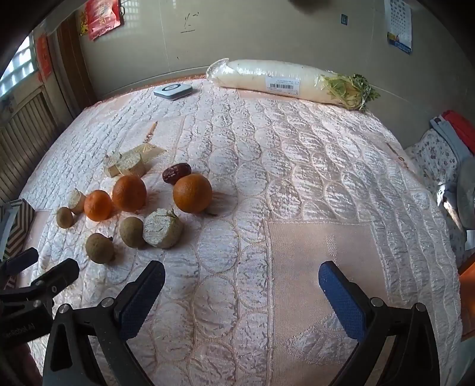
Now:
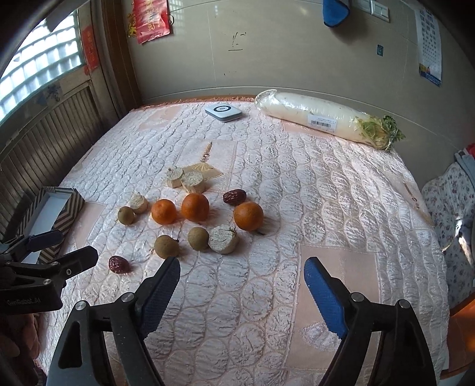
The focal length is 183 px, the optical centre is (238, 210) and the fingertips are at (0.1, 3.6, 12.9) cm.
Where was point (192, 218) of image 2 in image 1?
[126, 206]
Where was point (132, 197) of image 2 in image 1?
[70, 195]
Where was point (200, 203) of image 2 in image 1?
[132, 187]
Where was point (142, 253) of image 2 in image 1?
[81, 259]
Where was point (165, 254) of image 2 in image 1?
[96, 257]
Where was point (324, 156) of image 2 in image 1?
[288, 118]
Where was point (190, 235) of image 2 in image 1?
[121, 228]
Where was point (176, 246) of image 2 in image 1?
[109, 246]
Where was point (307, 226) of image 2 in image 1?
[275, 198]
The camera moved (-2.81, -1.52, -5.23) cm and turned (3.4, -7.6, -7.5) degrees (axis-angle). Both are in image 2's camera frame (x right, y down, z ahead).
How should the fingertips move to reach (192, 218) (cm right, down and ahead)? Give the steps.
Same point in image 1: (126, 206)
Lens distortion: too large to triangulate
Estimated depth ≈ 20.5 cm
Right of the camera ≈ -5.3 cm
Down from the camera ≈ 0.8 cm
From the fingertips = (right, down, depth) − fingertips = (-5.3, 0.8, 20.5) − (0.1, 3.6, 12.9) = (-5.4, -2.8, 7.6) cm
Would closing now pinch that exact spot? no
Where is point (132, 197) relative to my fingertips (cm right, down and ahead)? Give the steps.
Same point in image 1: (70, 195)
Lens distortion: too large to triangulate
Estimated depth ≈ 23.4 cm
Right of the camera ≈ -15.4 cm
Down from the camera ≈ -1.9 cm
From the fingertips = (right, down, depth) − fingertips = (-15.4, -1.9, 23.4) − (0.1, 3.6, 12.9) = (-15.5, -5.5, 10.5) cm
Would closing now pinch that exact spot? no
